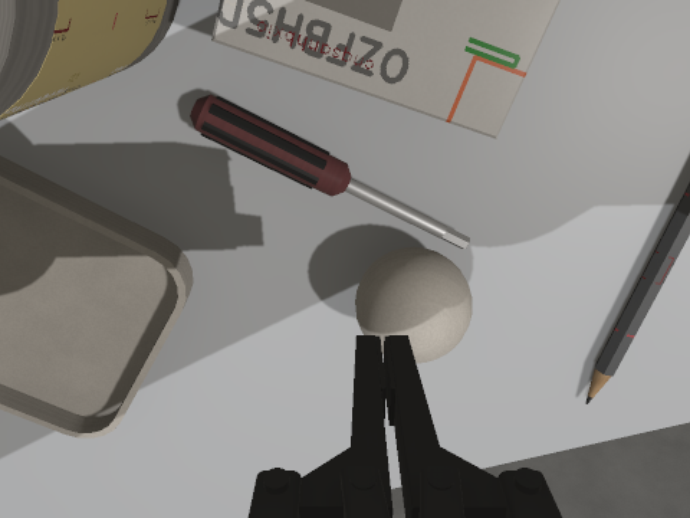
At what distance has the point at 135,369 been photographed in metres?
0.219

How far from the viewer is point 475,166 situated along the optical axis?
0.191 m

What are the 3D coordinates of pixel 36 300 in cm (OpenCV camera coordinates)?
(-11.5, 1.5, 20.4)

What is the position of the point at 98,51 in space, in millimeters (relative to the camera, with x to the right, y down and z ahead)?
(-52, -44, 116)

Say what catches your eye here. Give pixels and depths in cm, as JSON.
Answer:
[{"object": "screwdriver", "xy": [299, 160], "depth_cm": 17.5}, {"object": "ball", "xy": [416, 301], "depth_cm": 17.1}, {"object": "tray", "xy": [20, 289], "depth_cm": 20.2}]

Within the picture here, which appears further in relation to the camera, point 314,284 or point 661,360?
point 661,360

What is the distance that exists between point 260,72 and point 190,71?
2.2 cm

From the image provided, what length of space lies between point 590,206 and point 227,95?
0.132 metres

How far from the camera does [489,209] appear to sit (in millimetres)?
198

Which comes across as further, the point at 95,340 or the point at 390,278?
the point at 95,340

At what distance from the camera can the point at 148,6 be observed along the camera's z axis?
0.448 feet

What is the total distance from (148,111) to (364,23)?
8.0 cm

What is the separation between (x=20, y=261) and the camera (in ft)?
0.646

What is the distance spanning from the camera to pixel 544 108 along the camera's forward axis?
0.183m

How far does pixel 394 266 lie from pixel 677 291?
11.9 centimetres

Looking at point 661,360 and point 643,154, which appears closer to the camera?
point 643,154

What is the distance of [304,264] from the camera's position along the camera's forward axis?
0.205 meters

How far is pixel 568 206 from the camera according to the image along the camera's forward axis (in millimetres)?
199
